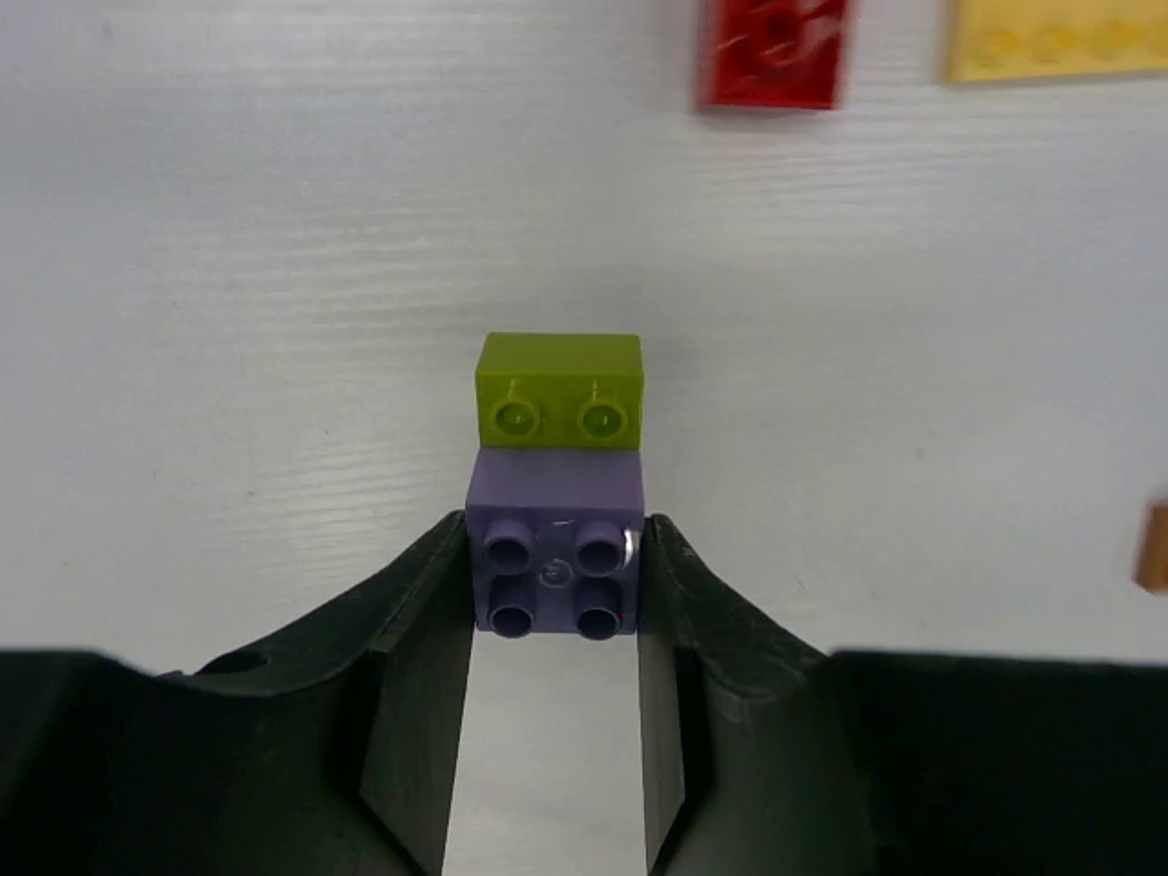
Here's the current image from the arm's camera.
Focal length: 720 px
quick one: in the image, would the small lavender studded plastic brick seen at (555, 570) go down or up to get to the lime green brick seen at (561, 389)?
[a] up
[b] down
[a]
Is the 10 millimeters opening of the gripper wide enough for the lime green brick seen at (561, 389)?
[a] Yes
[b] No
[b]
